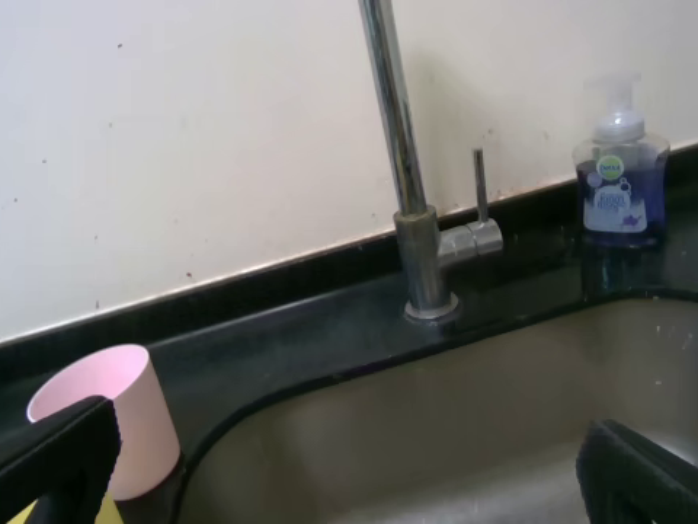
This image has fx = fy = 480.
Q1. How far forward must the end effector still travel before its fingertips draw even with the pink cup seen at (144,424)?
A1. roughly 15.8 cm

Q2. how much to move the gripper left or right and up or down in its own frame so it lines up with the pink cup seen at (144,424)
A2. left by 14.0 cm, then down by 16.8 cm

